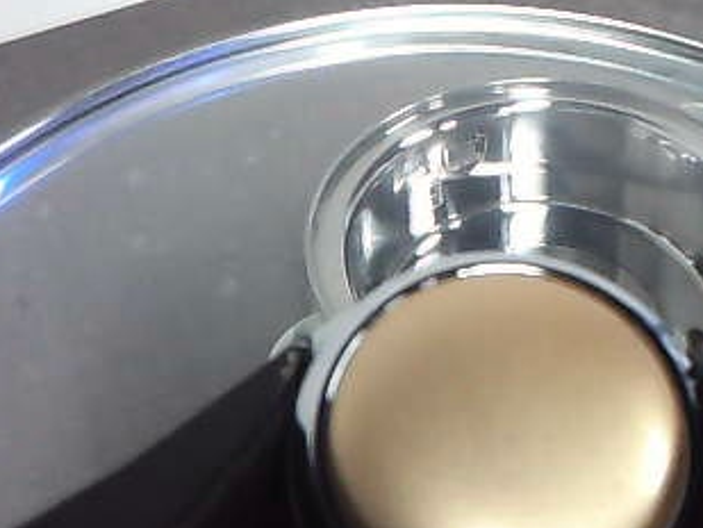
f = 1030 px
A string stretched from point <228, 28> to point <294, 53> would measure 68 cm.
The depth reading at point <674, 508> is 10 cm.
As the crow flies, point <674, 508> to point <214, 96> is 15 cm.
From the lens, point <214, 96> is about 22 cm away.
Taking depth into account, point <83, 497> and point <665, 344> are 6 cm apart.
